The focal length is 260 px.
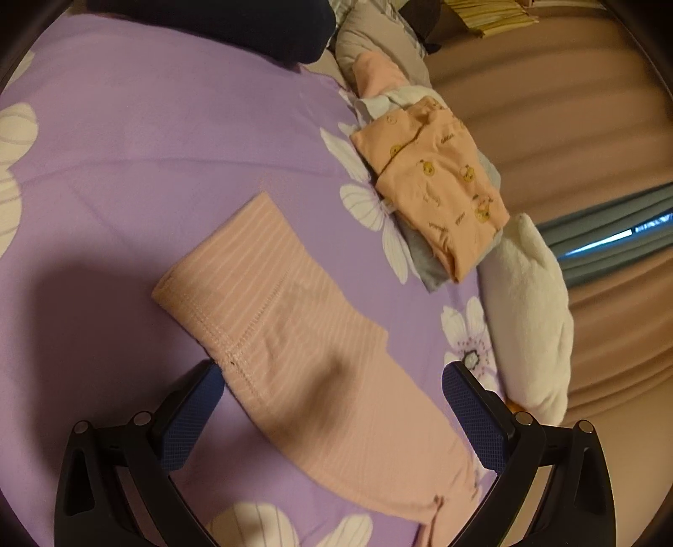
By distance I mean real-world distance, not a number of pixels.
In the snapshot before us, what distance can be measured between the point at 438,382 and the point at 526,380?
0.927 ft

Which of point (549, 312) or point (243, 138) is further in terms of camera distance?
point (549, 312)

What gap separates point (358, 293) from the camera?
0.209 meters

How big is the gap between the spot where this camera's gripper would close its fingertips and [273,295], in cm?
4.5

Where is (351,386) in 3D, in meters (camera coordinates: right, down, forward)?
(0.011, 0.064, 0.161)

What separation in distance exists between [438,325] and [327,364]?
270 mm

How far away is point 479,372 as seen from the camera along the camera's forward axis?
43.1 centimetres

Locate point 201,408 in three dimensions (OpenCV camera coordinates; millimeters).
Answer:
(-50, 45, 81)

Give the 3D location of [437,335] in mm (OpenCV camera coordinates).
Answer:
(147, 67, 349)

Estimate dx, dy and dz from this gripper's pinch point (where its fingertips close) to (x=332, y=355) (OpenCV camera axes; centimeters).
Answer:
(-0.1, 0.6, 2.5)

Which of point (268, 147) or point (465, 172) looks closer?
point (268, 147)

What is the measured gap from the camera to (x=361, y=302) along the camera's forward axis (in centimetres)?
20.9

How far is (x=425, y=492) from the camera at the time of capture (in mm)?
199

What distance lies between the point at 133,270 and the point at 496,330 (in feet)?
1.797

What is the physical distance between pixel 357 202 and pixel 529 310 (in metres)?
0.381

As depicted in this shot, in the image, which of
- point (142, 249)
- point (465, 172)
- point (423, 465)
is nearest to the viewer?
point (142, 249)

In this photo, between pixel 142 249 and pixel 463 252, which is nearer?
pixel 142 249

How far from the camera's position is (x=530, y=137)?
76.9 cm

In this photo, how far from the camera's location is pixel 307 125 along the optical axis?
22.2 centimetres

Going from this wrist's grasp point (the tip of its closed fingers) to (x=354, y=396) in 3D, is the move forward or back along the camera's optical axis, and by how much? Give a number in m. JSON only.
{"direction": "forward", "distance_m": 0.031}

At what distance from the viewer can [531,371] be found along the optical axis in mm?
391

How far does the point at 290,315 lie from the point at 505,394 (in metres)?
0.586

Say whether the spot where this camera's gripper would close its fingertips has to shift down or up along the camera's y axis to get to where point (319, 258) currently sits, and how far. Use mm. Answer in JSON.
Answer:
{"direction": "up", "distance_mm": 55}

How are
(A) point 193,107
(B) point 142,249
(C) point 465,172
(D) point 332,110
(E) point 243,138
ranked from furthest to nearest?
1. (C) point 465,172
2. (D) point 332,110
3. (E) point 243,138
4. (A) point 193,107
5. (B) point 142,249

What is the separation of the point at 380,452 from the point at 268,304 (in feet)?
0.458

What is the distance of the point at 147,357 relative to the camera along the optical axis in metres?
0.077

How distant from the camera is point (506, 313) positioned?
41.5 cm
